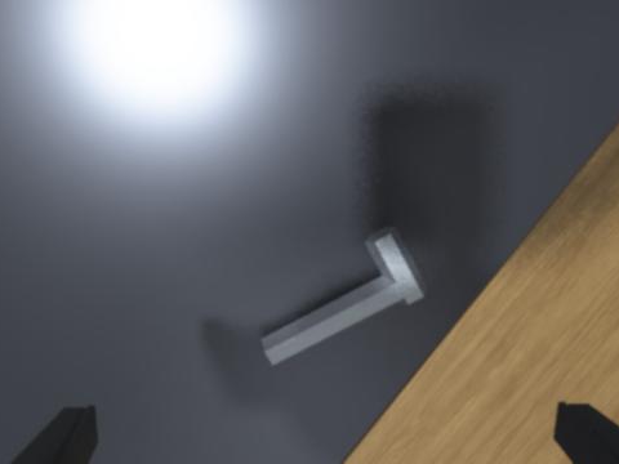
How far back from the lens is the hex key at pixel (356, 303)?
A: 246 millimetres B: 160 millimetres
B
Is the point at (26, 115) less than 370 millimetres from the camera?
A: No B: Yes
B
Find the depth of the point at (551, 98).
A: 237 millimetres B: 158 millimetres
B
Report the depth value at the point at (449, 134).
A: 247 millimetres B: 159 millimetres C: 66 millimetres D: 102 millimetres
B
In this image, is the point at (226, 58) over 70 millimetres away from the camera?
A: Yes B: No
A
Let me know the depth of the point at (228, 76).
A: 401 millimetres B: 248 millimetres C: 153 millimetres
C
